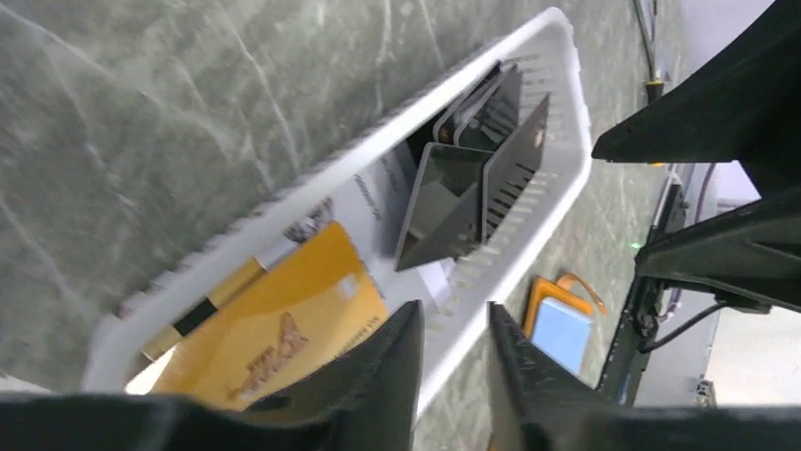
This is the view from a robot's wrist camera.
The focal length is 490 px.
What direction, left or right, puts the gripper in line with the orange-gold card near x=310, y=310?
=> left
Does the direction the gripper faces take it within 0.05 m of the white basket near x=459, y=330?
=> No.
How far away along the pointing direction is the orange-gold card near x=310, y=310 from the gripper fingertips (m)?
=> 0.016
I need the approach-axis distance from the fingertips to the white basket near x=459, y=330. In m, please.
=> 0.033
